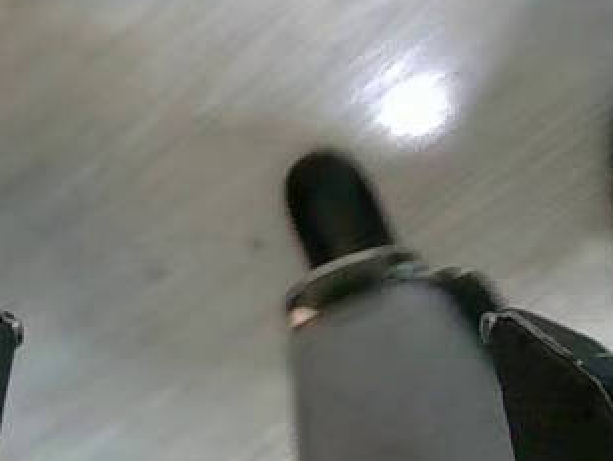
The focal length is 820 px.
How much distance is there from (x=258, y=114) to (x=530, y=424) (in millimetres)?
537

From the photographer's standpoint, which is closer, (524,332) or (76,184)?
(524,332)

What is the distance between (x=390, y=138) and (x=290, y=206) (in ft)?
0.304

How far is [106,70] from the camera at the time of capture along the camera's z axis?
62.1 centimetres

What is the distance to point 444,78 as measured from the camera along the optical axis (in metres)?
0.628

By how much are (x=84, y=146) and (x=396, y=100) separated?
0.246m

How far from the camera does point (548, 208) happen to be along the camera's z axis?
65.4 centimetres

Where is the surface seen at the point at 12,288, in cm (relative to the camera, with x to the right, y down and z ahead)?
(-24.9, 5.0, 66.8)

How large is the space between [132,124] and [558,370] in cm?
56.9

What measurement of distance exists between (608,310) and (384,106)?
247 mm

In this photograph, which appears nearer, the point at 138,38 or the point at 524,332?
the point at 524,332

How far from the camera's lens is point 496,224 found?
65.5 cm

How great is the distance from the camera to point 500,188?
646 millimetres

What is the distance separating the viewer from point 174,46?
61.0 centimetres

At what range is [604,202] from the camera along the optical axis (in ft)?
2.193

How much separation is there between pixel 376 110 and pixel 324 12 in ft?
0.275

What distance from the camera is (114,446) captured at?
0.728 meters

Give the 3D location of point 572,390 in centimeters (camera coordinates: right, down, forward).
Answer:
(2.9, 1.8, 9.5)

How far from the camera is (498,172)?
642 mm

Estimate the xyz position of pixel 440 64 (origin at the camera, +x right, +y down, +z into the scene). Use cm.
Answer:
(9.8, -12.4, 62.4)
